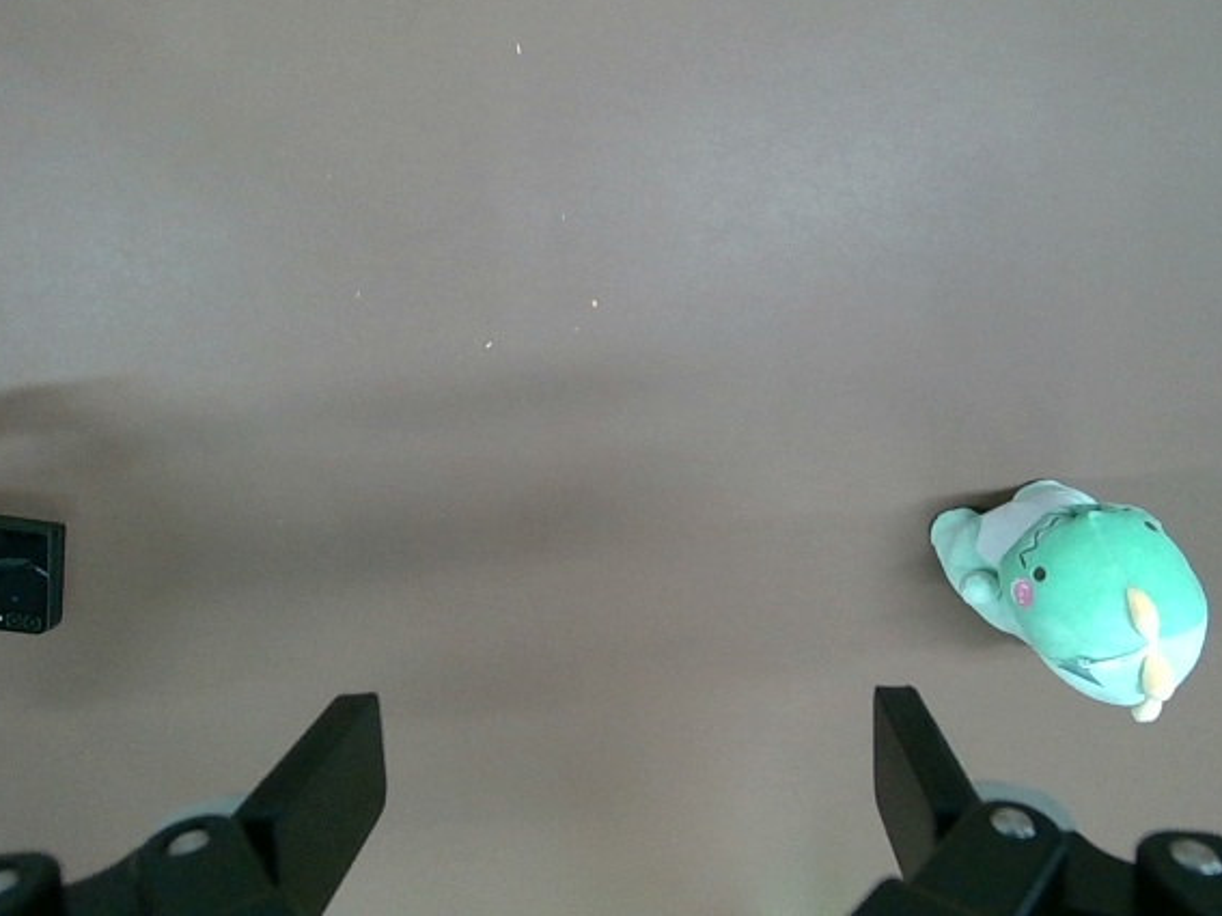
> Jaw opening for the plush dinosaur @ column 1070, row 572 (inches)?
3.7 in
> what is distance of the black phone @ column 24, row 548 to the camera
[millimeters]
596 mm
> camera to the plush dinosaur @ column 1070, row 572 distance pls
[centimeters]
44.7 cm
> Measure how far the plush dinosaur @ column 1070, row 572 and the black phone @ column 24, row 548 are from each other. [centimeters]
70.0 cm
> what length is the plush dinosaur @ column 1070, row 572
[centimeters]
14.9 cm
